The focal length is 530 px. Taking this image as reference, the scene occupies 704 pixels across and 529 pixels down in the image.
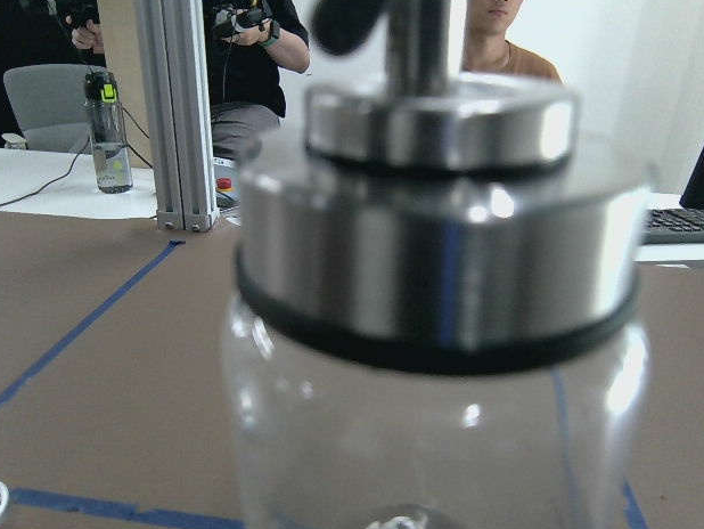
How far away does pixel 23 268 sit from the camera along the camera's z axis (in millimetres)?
530

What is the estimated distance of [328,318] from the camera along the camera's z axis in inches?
12.66

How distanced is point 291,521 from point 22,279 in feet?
1.311

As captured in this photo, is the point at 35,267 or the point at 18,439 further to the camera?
the point at 35,267

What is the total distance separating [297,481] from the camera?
10.32 inches

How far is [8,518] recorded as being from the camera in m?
0.269

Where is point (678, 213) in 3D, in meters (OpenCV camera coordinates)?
(0.641, -0.100, 1.034)

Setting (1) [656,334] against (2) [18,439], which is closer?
(2) [18,439]

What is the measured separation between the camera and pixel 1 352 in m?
0.399

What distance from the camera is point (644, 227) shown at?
0.944 metres

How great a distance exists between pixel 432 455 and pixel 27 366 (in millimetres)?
303

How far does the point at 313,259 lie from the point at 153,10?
36.8 centimetres

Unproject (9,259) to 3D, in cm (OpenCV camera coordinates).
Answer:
(-35.7, -0.5, 54.8)

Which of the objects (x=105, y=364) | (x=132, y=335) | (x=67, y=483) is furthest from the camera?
(x=132, y=335)

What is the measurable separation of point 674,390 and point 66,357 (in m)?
0.456

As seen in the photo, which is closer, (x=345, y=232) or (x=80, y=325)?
(x=345, y=232)

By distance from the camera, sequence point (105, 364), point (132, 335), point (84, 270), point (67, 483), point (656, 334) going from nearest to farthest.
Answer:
1. point (67, 483)
2. point (105, 364)
3. point (132, 335)
4. point (656, 334)
5. point (84, 270)

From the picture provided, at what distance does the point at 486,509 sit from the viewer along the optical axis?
257mm

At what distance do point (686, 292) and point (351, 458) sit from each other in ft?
1.479

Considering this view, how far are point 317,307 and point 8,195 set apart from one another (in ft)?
3.283

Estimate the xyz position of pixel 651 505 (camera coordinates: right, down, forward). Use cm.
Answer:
(16.8, 13.5, 29.4)

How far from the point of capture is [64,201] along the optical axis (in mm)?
1026

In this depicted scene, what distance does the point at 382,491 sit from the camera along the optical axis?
24.8cm
